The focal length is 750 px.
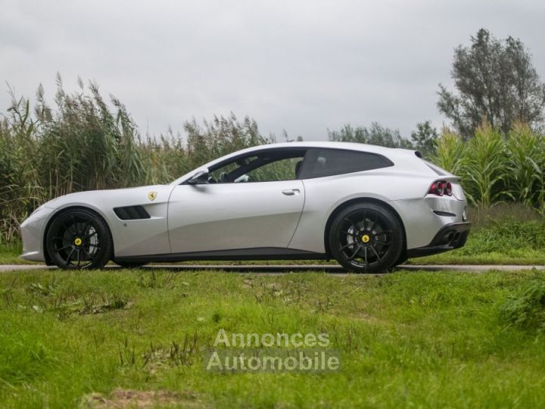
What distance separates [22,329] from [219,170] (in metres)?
8.25

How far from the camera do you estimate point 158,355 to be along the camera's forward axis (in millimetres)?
5082

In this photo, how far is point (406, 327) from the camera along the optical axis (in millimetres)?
5824

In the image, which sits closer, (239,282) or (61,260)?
(239,282)

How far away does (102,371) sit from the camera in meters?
4.72

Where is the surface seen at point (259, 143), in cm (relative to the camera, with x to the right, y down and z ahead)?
(-30, -136, 1677)

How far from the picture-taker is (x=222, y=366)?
4715mm

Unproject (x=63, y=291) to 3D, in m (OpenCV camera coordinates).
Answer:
(-2.07, 0.87, 7.47)

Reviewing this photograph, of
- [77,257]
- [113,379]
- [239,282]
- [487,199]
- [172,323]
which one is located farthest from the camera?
[487,199]

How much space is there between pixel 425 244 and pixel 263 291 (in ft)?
7.49

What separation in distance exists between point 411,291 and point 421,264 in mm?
3370

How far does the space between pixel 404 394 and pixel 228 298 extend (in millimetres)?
2970

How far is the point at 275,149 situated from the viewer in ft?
30.6

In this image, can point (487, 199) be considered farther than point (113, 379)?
Yes

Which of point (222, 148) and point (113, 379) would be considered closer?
point (113, 379)

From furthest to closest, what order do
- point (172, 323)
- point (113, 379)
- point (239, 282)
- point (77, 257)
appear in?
1. point (77, 257)
2. point (239, 282)
3. point (172, 323)
4. point (113, 379)

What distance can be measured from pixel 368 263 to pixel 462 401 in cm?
484

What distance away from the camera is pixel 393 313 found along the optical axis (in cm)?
638

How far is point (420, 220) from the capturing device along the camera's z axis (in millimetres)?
8422

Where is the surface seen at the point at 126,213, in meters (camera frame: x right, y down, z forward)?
(-1.79, 0.12, 9.24)

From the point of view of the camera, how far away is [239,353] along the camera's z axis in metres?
4.98

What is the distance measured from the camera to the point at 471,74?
2004 inches

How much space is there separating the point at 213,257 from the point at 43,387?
4493 millimetres
